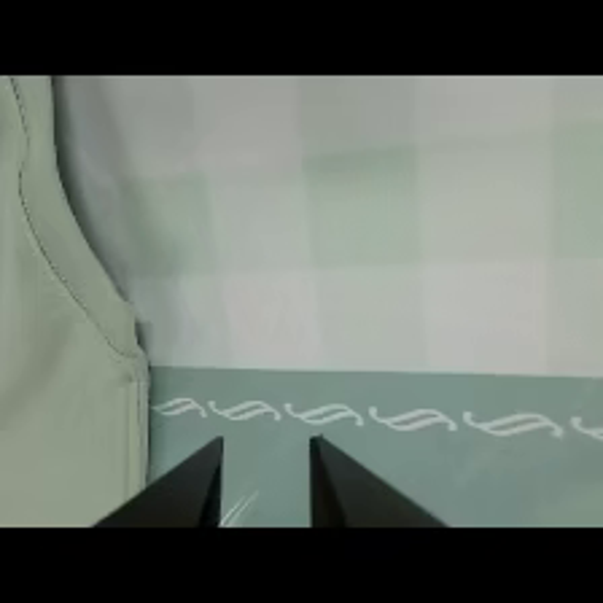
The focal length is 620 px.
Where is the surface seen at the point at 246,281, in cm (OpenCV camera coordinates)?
(-0.6, -2.2, 24.6)

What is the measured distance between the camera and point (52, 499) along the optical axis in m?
0.337

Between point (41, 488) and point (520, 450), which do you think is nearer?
point (520, 450)

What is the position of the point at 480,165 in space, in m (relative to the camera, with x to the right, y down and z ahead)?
(0.070, -0.055, 0.198)

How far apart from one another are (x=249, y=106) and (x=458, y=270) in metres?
0.094

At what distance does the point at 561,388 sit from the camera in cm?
21.2

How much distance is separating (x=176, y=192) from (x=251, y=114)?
0.145 feet

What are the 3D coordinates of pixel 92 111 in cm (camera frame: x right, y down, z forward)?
(-6.8, -9.0, 24.7)

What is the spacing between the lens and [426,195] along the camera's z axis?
8.16 inches

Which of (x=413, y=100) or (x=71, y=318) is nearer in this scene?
(x=413, y=100)

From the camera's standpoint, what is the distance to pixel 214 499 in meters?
0.172

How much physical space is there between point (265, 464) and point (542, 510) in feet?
0.366

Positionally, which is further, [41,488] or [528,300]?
[41,488]

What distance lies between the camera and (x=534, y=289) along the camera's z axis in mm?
204

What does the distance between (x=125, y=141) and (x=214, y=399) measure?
114mm

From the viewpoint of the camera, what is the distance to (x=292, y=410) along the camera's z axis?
25.8 cm

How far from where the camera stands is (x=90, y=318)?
0.936 feet

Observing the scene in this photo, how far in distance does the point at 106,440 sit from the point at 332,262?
15.3 cm

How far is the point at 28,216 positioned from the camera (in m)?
0.277

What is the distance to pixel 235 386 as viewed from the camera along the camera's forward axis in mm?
265

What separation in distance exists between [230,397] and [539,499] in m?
0.127
